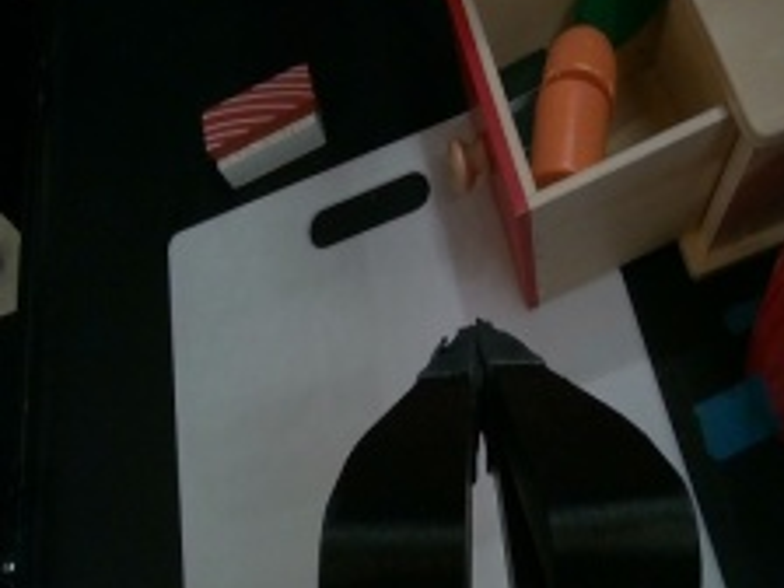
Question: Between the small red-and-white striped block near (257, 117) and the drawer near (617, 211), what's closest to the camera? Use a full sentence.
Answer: From the camera's viewpoint, the closer of the small red-and-white striped block near (257, 117) and the drawer near (617, 211) is the drawer.

